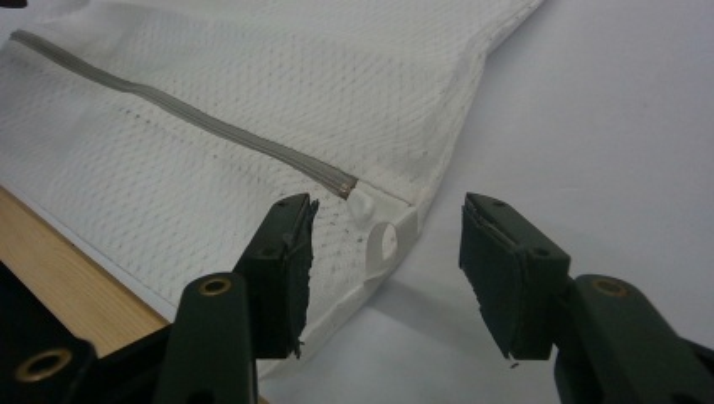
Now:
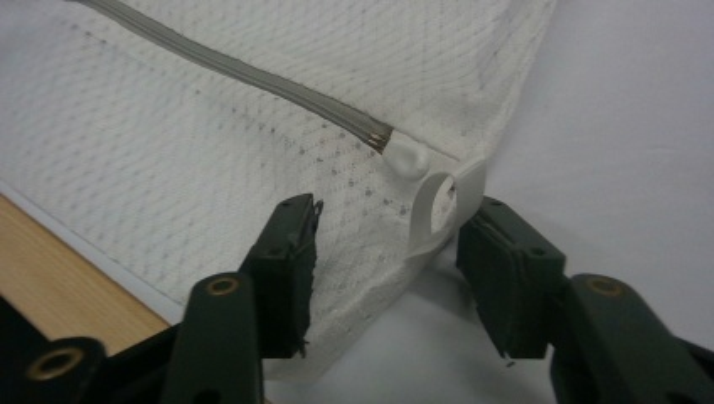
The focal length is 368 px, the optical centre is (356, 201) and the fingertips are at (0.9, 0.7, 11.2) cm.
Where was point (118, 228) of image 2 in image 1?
[152, 261]
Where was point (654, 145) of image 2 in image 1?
[566, 184]
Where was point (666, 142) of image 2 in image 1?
[575, 181]
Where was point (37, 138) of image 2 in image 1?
[97, 196]
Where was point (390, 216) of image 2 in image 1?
[352, 246]
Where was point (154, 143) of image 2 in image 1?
[182, 196]
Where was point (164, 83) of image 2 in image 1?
[190, 150]
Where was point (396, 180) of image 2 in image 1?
[355, 221]
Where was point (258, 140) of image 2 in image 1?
[256, 191]
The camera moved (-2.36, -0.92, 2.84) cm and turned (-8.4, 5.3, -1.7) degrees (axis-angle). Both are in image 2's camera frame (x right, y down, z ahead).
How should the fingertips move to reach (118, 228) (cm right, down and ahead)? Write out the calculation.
In image 1: (152, 261)
Lens distortion: small
Without the rotation = (152, 261) rotated by (8.4, -5.3, 1.7) degrees = (107, 202)
Shift in y = 202 - 228 = -26 px
Pixels from centre = 202 - 201 = 1 px
Depth = (focal length * move down - pixels from centre * move ahead) / shift = (368 * (-0.92) - 1 * 2.84) / (-26) = (-338.56 - 2.84) / (-26) = -341.4 / (-26) = 13.1 cm
Right of the camera = (x - centre x) * depth / focal length = (118 - 356) * 13.1 / 368 = -8.5 cm
Down from the camera = (y - centre y) * depth / focal length = (228 - 201) * 13.1 / 368 = 1.0 cm
Offset = (right, down, depth) - fingertips = (-8.5, 1.0, 13.1) - (0.9, 0.7, 11.2) = (-9.4, 0.3, 1.9) cm
Would closing now pinch that exact spot? no
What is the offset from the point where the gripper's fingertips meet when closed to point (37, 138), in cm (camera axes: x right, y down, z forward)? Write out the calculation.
In image 1: (97, 196)
Lens distortion: small
Without the rotation = (97, 196) rotated by (8.4, -5.3, 1.7) degrees = (39, 130)
Shift in y = 130 - 138 = -8 px, too small to triangulate
Depth by eye: about 15.6 cm
Right of the camera: about -13.7 cm
Down from the camera: about -2.7 cm
Offset = (right, down, depth) - fingertips = (-13.7, -2.7, 15.6) - (0.9, 0.7, 11.2) = (-14.6, -3.4, 4.4) cm
Would closing now pinch that exact spot? no
